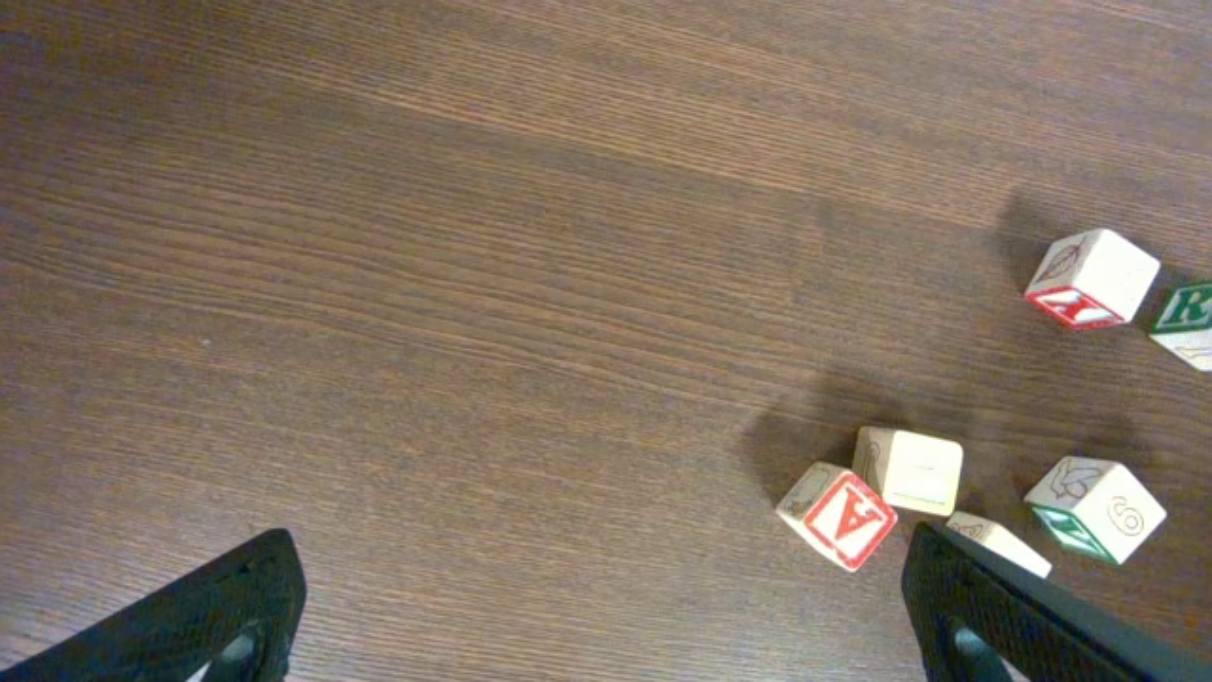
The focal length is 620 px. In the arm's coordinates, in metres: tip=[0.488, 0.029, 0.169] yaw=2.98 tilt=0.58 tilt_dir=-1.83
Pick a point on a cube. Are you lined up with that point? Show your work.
Cube: at (1095, 273)
Going straight down, the gripper lands at: (578, 467)
Gap right in the picture ~ 0.222 m
Gap up in the picture ~ 0.085 m
Picture right, in the arm's axes = (cos(yaw), sin(yaw)) = (cos(2.98), sin(2.98)) = (-0.987, 0.161)
Picture up, in the arm's axes = (-sin(yaw), cos(yaw)) = (-0.161, -0.987)
Move = gap right * picture right + gap up * picture up = 0.222 * (-0.987, 0.161) + 0.085 * (-0.161, -0.987) = (-0.233, -0.048) m
Goal = tip + move = (0.488, 0.029) + (-0.233, -0.048) = (0.255, -0.019) m
Distance to move = sqrt((-0.233)**2 + (-0.048)**2) = 0.238 m
Lined up (within 0.02 m)? 0.238 >= 0.02, so no
